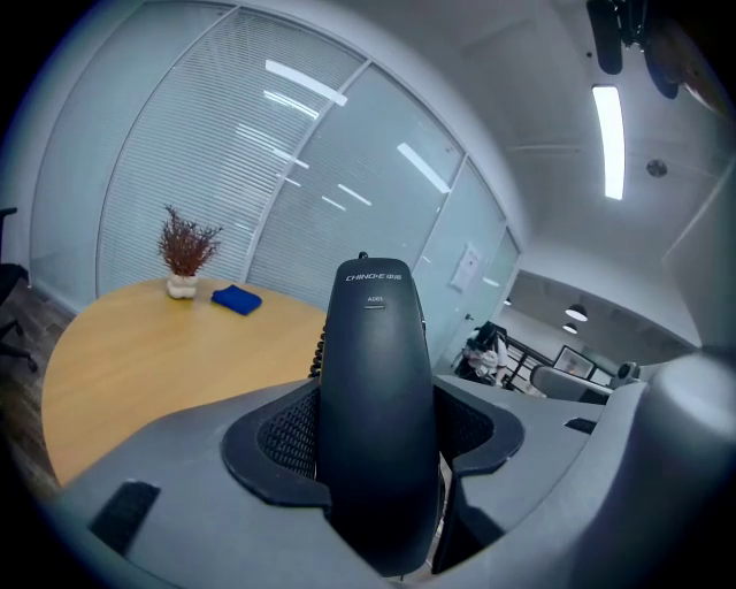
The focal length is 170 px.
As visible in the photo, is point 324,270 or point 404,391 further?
point 324,270

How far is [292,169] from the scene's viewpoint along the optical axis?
0.741 metres

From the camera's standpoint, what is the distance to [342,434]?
0.069 meters

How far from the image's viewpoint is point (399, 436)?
0.067 metres

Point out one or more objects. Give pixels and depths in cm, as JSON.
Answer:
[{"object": "handset", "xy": [378, 404], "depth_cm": 7.4}]

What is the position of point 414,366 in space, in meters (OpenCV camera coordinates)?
(0.022, 0.037, 0.083)

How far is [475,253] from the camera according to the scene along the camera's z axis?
5.433 ft

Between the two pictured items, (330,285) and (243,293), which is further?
(330,285)

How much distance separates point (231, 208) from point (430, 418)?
1.060 meters

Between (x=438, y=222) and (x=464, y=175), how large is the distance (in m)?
0.536

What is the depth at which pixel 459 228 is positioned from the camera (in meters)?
1.421

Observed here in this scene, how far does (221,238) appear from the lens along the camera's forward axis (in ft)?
2.297

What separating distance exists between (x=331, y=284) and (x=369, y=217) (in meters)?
0.482

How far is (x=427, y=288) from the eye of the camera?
1490 mm

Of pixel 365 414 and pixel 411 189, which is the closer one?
pixel 365 414

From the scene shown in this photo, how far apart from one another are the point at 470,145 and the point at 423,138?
0.601 metres

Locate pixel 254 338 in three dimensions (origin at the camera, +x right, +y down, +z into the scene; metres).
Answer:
(-0.334, 0.129, 0.437)

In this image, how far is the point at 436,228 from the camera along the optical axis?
4.255 ft
